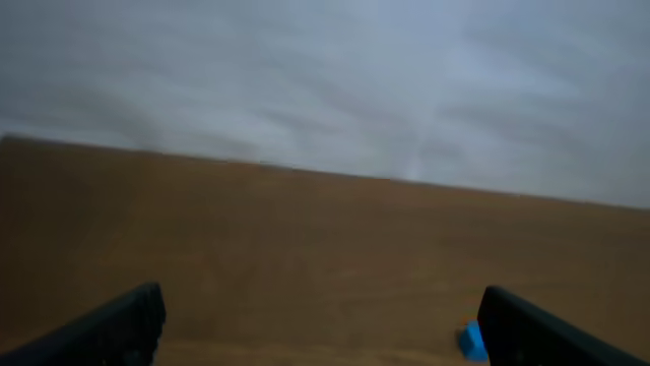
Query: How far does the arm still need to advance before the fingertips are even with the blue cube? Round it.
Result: approximately 19 cm
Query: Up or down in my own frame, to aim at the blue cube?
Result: down
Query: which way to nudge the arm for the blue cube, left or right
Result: right
